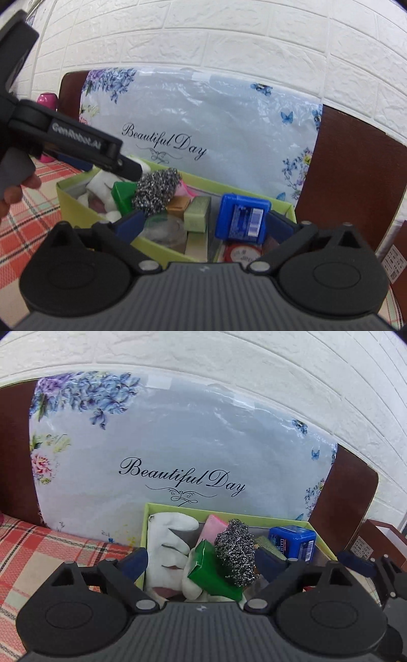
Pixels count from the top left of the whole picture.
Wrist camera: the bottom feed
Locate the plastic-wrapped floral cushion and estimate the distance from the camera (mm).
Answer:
(163, 443), 220 mm

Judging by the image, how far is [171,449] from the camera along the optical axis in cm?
22.6

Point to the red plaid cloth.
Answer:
(33, 555)

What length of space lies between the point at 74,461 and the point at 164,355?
18.4cm

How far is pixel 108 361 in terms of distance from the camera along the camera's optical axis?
174 millimetres

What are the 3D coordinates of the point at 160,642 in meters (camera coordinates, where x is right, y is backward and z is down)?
(-0.011, -0.042, 0.039)

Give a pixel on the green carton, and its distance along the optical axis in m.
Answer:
(211,573), 0.172 m

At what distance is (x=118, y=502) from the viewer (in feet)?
0.83

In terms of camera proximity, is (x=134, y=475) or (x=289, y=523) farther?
(x=289, y=523)

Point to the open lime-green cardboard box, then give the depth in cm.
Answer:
[265,521], 28.1 cm

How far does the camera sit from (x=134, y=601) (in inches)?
2.40

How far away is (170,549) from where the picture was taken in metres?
0.19

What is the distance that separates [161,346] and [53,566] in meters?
0.33

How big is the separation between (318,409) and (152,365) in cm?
26.0

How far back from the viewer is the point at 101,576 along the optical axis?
0.08m

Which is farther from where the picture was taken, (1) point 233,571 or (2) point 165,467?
(2) point 165,467

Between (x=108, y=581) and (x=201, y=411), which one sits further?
(x=201, y=411)

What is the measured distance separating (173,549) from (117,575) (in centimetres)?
11.8

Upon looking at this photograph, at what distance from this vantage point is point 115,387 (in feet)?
0.58

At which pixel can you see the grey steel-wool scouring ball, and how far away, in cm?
[235, 556], 17.9 cm

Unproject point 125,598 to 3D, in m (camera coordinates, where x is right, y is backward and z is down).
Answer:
(-0.029, -0.062, 0.037)

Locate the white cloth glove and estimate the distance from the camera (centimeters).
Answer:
(168, 547), 19.3 centimeters

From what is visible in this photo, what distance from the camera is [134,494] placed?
9.85 inches
